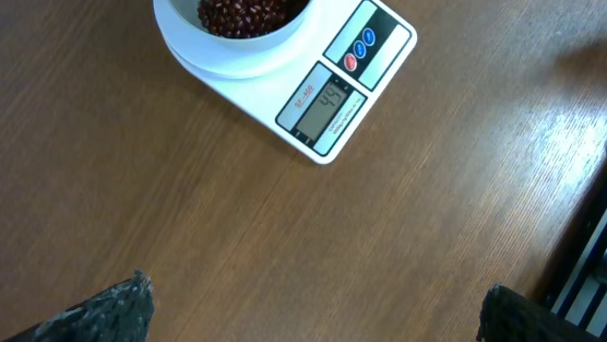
Operator: Let me know the depth of the display at pixel (325, 97). Measure in centimeters.
Robot: 31.6cm
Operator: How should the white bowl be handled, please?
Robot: Keep it upright to avoid spills.
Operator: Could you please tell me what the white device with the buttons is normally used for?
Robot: It is a digital scale, normally used for weighing ingredients or other small items.
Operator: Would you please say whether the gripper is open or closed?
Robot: The gripper is open, with its two fingers spread wide apart.
Operator: distance camera the surface at (498, 130)
Measure in centimeters.
Robot: 32.4cm
Operator: The surface at (141, 210) — depth, in centimeters?
Robot: 33.3cm
